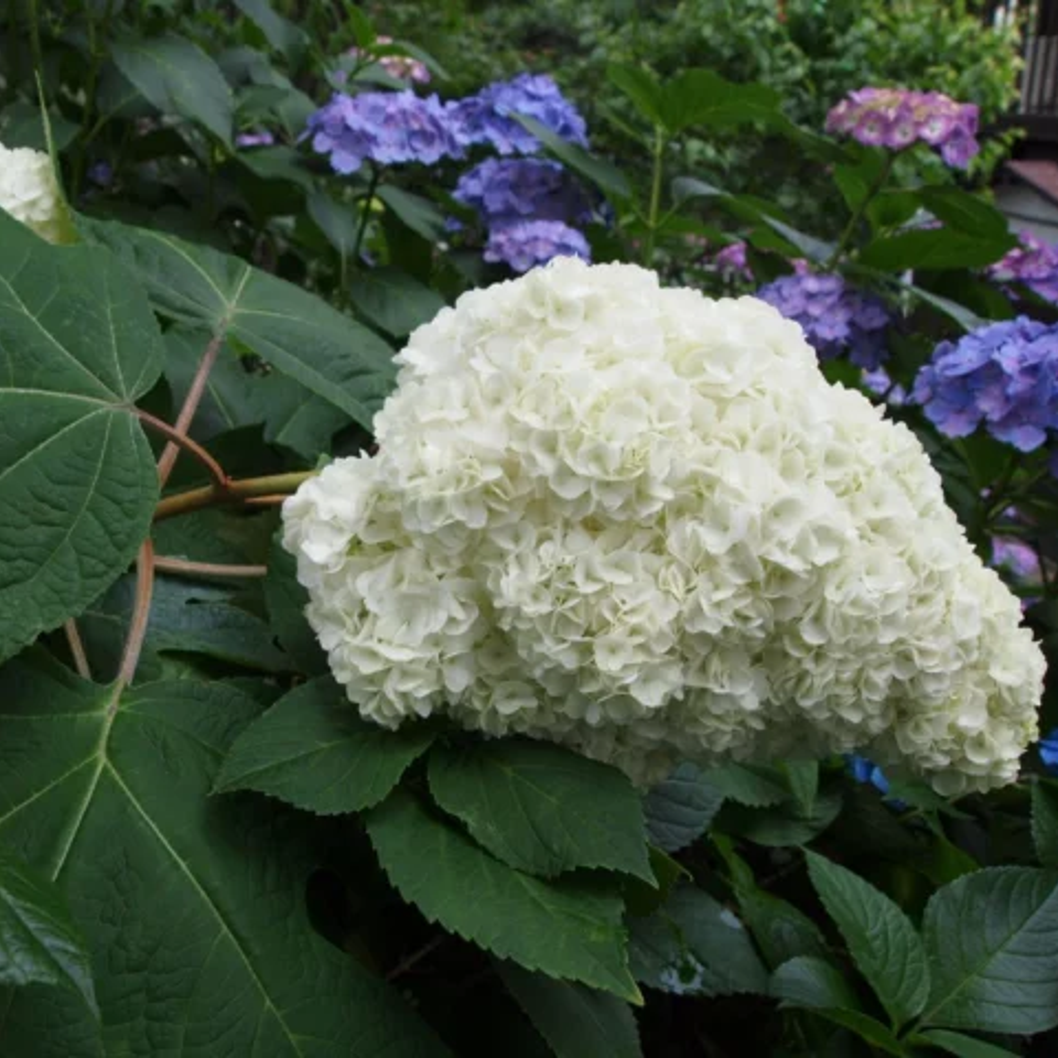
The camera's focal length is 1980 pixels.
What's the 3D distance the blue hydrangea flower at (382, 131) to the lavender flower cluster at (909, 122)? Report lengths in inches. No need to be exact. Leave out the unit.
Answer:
21
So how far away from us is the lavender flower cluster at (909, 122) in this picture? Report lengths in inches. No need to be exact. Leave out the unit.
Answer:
66
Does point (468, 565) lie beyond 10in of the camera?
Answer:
Yes.
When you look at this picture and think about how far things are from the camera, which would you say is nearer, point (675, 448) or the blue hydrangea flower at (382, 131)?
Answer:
point (675, 448)
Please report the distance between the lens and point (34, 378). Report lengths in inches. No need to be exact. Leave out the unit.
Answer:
35
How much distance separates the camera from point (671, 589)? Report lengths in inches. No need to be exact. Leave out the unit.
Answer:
31
